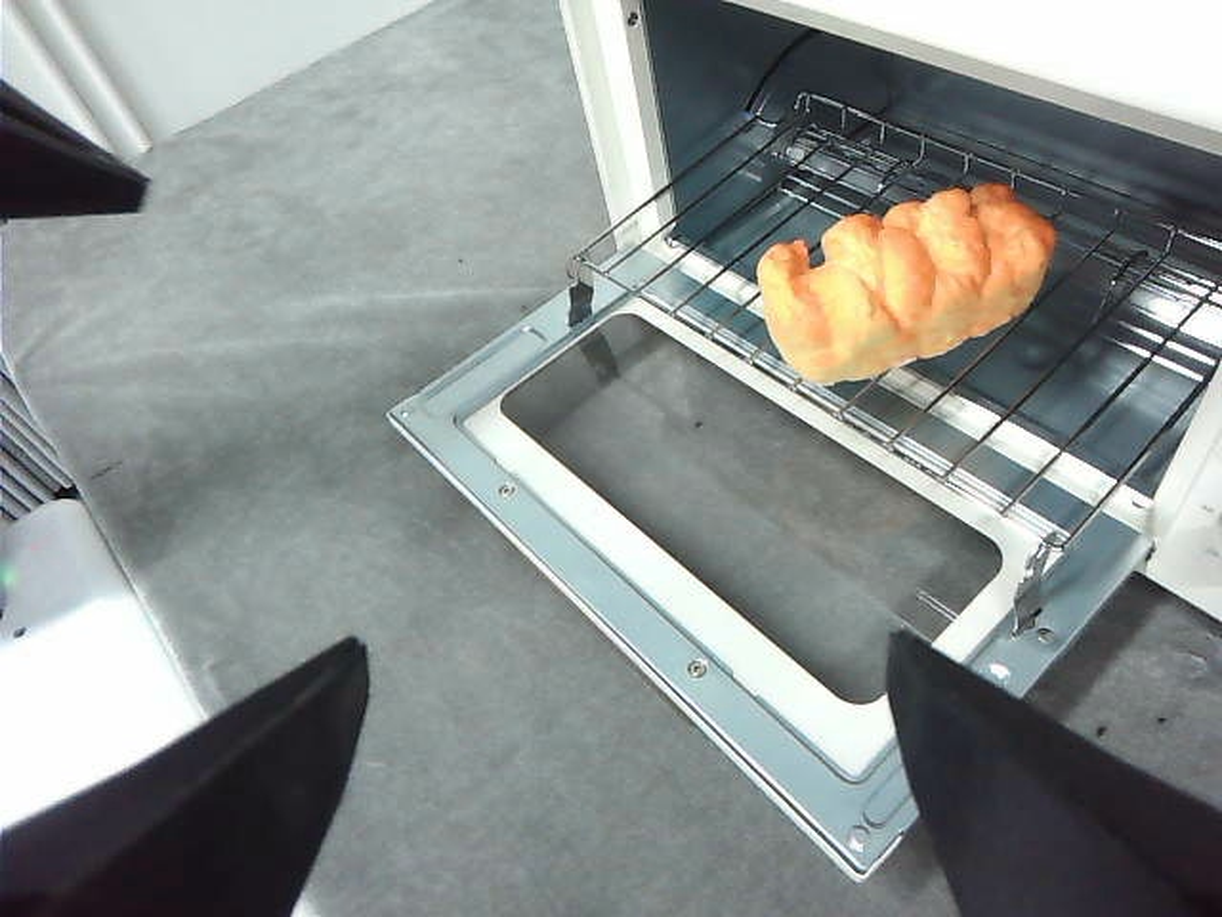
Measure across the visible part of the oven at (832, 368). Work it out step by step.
True size ≈ 24.4 cm
Edges: (588, 615), (1136, 62)
Size in pixels = sqrt((1136 - 588)^2 + (615 - 62)^2) = 779 px
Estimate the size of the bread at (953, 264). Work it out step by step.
True size ≈ 10.7 cm
Edges: (767, 327), (1055, 231)
Size in pixels = sqrt((1055 - 767)^2 + (327 - 231)^2) = 304 px
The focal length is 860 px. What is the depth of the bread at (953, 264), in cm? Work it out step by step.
Distance from the camera = focal length * true size / size in pixels = 860 * 10.7 / 304 = 30.3 cm
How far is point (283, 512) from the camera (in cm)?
44.6
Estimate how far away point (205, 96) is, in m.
0.729
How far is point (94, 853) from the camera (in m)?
0.071
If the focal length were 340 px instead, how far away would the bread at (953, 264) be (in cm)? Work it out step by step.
Distance from the camera = focal length * true size / size in pixels = 340 * 10.7 / 304 = 12.0 cm
